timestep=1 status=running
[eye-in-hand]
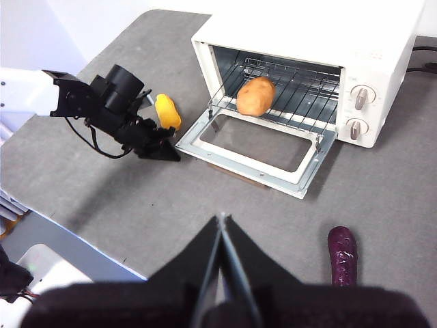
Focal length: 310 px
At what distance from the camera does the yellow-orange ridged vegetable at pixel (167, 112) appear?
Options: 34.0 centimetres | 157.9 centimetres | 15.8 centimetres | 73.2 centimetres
73.2 centimetres
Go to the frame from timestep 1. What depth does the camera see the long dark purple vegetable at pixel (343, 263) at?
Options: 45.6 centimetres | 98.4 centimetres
45.6 centimetres
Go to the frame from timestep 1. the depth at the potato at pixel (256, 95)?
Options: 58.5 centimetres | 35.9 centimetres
58.5 centimetres
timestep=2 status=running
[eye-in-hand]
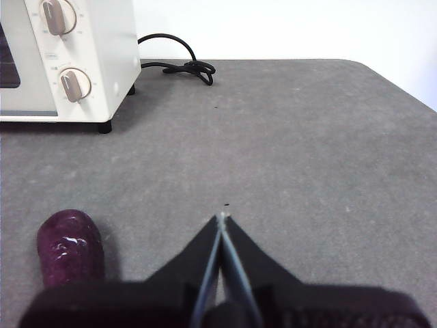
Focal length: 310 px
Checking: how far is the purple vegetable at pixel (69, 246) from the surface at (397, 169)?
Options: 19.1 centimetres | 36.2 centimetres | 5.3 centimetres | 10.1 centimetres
36.2 centimetres
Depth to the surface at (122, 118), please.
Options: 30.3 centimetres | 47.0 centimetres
47.0 centimetres
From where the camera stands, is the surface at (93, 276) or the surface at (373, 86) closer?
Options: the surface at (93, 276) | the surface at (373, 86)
the surface at (93, 276)
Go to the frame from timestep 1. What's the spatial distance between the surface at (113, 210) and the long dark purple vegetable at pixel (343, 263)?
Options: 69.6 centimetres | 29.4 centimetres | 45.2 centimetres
45.2 centimetres
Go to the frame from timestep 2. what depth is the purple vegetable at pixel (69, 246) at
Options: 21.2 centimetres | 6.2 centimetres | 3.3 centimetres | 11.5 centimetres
21.2 centimetres
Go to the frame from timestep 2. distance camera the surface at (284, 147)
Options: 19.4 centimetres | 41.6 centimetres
41.6 centimetres
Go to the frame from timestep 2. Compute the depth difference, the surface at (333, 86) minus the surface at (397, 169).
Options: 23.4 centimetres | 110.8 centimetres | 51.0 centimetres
23.4 centimetres
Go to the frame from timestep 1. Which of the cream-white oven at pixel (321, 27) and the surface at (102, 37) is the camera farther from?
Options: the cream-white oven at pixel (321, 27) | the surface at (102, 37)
the surface at (102, 37)
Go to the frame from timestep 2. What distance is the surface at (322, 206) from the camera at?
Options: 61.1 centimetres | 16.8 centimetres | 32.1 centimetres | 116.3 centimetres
32.1 centimetres
